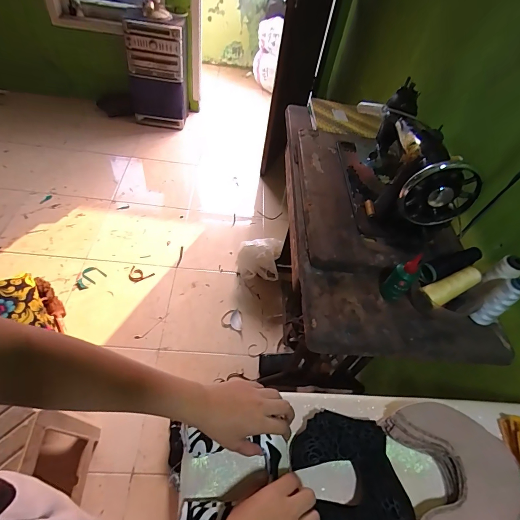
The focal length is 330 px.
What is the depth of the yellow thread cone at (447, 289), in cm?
61.9
